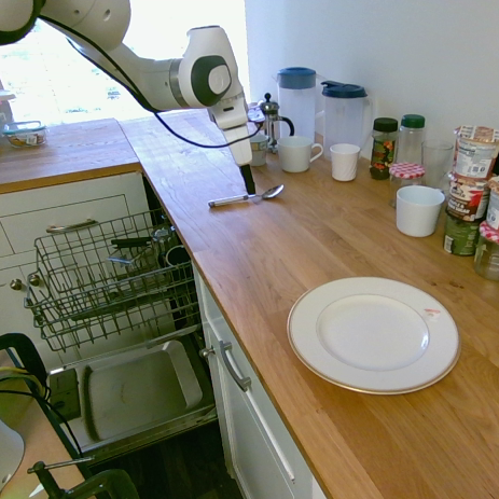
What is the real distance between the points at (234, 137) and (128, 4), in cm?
30.1
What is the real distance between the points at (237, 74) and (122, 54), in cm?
22.2
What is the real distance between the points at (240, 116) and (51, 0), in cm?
37.6
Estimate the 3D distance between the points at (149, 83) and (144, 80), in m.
0.01
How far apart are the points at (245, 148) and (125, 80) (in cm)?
24.5
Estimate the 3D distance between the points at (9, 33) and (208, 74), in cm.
36.5
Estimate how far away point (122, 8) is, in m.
0.56
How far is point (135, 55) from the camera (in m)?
0.74
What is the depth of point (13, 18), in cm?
40.6
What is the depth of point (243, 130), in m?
0.84
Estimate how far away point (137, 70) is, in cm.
74.9
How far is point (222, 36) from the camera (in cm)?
78.7
